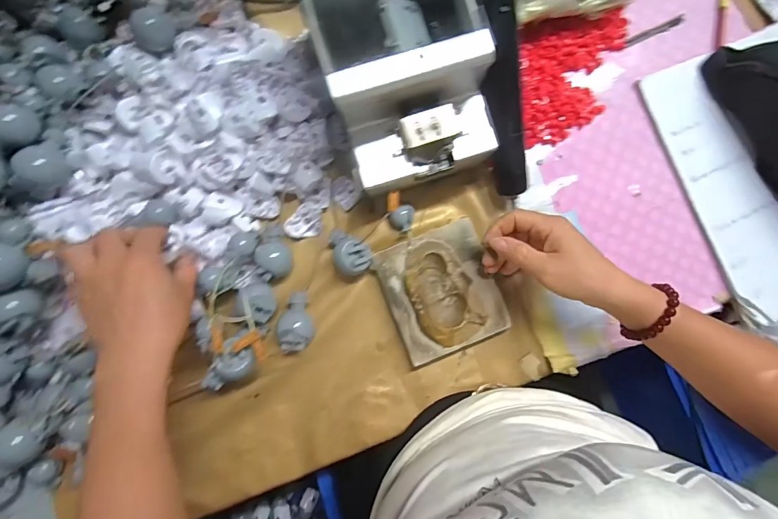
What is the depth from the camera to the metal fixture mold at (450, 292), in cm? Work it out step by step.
Edges: (419, 235), (465, 348)
Actual size across the view ≈ 11.9 cm
Apparent size = √((465 − 419)² + (348 − 235)²) = 122 px
Focal length ≈ 410 px
Distance = focal length × actual size ÷ apparent size = 410 × 11.9 ÷ 122 = 40.0 cm
